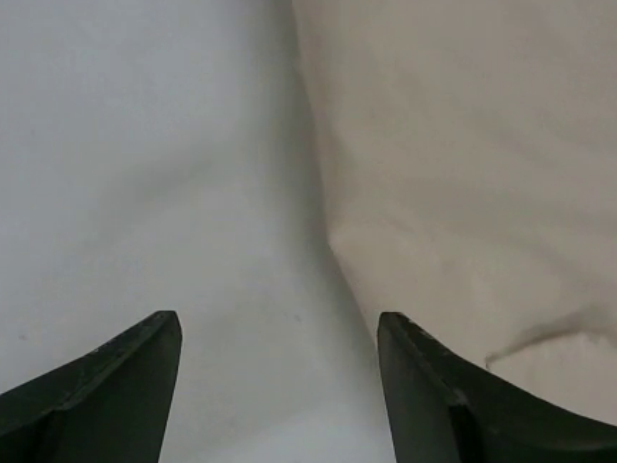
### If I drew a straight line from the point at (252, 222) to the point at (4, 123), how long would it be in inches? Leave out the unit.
4.3

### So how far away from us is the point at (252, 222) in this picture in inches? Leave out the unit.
9.6

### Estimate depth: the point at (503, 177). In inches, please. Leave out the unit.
9.0

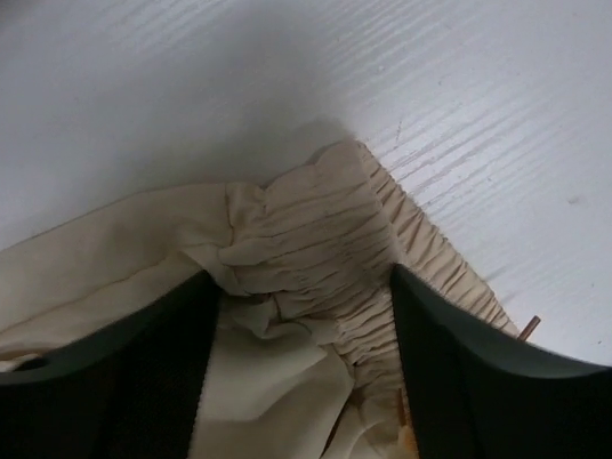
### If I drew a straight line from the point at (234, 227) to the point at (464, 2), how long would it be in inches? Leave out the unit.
3.8

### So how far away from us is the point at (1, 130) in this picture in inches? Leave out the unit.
5.2

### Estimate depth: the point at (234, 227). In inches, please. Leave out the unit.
5.5

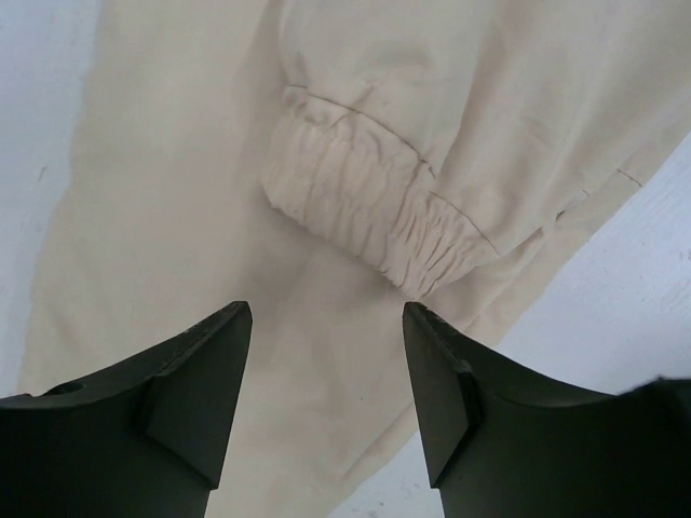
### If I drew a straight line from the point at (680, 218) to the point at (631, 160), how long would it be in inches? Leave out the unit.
2.1

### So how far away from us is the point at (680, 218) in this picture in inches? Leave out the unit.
9.1

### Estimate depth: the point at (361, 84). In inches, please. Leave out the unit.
5.7

